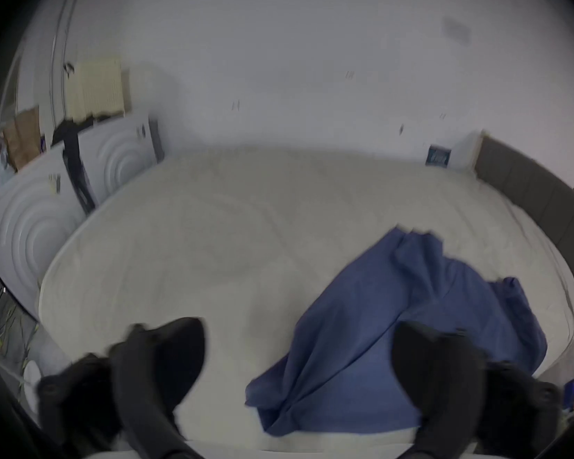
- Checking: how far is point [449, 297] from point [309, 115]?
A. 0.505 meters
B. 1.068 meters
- B
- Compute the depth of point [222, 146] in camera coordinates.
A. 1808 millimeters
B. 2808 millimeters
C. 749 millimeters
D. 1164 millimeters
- D
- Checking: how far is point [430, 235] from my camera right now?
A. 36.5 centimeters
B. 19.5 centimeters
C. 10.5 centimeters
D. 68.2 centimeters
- A
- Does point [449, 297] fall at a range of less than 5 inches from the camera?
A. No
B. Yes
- A
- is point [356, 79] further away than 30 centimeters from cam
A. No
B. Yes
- B
